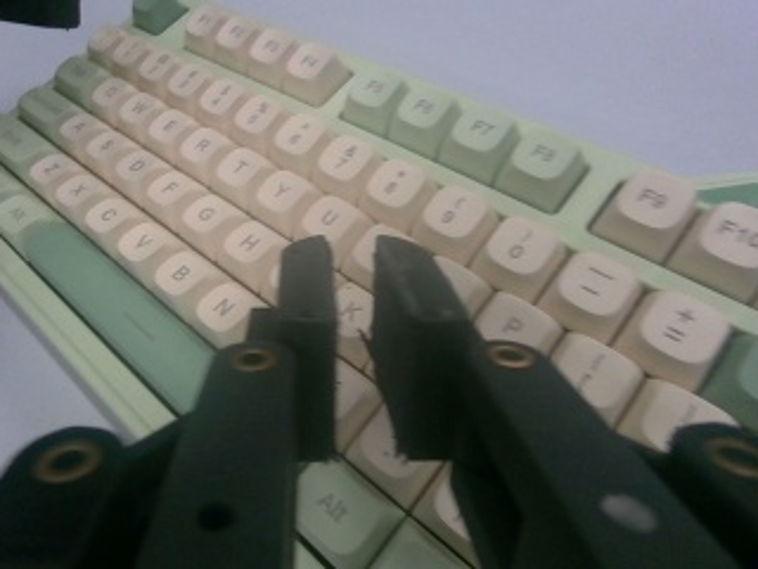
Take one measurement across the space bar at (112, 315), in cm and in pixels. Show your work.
Real size ≈ 1.7 cm
Opposite edges: (97, 331), (141, 287)
Size in pixels = √((141 − 97)² + (331 − 287)²) = 62 px
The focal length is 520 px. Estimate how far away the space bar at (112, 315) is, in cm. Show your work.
Depth = focal length × real size / size in pixels = 520 × 1.7 / 62 = 14.3 cm
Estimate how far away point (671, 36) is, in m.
0.209
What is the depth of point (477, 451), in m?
0.071
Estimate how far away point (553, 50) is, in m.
0.217
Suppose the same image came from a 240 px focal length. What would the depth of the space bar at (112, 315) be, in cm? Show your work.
Depth = focal length × real size / size in pixels = 240 × 1.7 / 62 = 6.6 cm
